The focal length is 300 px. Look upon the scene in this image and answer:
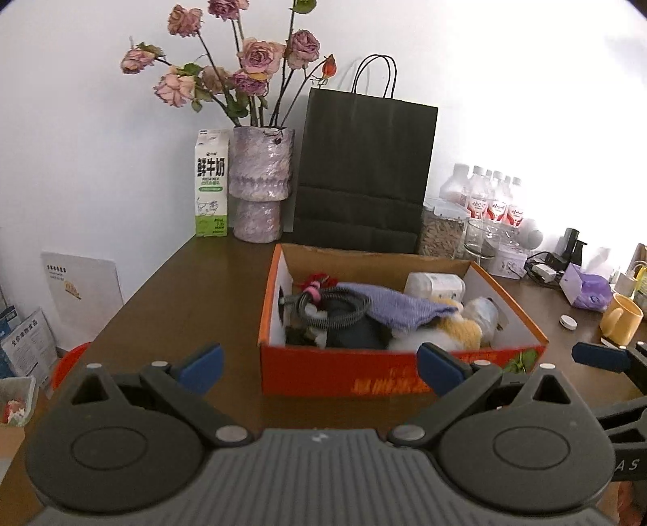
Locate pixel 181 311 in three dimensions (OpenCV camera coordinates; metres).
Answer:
(-0.193, 0.056, 0.384)

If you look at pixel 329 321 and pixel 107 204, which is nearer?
pixel 329 321

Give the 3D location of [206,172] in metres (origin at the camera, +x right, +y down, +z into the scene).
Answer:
(-0.238, -0.202, 0.569)

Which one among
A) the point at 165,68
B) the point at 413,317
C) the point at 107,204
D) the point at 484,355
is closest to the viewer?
the point at 484,355

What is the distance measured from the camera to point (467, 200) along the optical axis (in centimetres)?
62.8

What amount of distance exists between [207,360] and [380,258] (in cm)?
37.4

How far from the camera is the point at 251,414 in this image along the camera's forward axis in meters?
0.257

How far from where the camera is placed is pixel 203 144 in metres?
0.547

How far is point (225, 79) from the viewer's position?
0.480 m

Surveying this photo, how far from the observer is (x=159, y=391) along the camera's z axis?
7.2 cm

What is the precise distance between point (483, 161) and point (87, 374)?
2.588 feet

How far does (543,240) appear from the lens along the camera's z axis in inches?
27.71

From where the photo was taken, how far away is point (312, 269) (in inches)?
18.19

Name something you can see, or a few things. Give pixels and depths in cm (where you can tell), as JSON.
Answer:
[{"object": "orange cardboard box", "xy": [364, 363], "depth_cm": 25.6}, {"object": "coiled grey cable", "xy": [336, 310]}, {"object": "white labelled bottle", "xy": [434, 283], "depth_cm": 39.5}, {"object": "black paper bag", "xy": [364, 174], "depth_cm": 55.9}, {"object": "milk carton", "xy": [211, 181], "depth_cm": 58.1}, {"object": "yellow mug", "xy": [620, 319]}]

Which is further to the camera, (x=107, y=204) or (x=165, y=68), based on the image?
(x=107, y=204)

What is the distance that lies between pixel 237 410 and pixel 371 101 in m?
0.548

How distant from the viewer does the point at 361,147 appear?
21.25 inches

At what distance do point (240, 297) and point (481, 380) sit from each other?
396mm
